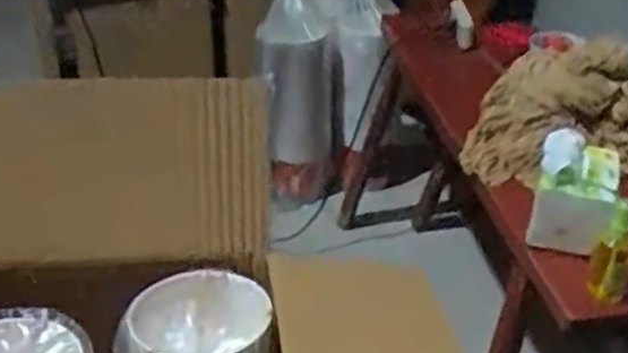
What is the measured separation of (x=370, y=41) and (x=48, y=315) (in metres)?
1.094

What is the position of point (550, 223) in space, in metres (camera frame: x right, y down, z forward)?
(0.286, 0.057, 0.940)

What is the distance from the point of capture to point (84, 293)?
113.3 centimetres

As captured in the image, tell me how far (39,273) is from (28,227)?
74 mm

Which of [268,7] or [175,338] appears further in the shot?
[268,7]

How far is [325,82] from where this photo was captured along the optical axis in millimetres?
1932

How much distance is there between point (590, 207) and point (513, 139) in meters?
0.235

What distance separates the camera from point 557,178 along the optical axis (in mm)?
923

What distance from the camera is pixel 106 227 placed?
107.4cm

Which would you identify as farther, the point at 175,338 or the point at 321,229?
the point at 321,229

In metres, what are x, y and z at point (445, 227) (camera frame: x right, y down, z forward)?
(0.311, 0.122, 1.859)

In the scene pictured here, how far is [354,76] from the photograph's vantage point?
1.871 m

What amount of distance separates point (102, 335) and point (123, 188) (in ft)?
0.868

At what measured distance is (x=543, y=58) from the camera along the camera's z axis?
113.2 centimetres

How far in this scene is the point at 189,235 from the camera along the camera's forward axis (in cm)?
108.5

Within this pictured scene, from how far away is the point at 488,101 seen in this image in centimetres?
116.1

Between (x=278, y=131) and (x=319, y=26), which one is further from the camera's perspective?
(x=278, y=131)

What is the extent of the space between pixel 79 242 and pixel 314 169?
892 mm

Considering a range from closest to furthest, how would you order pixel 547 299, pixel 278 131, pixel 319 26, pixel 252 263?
1. pixel 547 299
2. pixel 252 263
3. pixel 319 26
4. pixel 278 131

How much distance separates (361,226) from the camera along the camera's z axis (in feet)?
6.140

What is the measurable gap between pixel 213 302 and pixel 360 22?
92.0 cm

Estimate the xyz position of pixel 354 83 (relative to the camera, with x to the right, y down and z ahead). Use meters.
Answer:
(0.098, -0.224, 1.892)

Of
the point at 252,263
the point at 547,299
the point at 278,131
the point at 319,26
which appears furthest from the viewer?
the point at 278,131
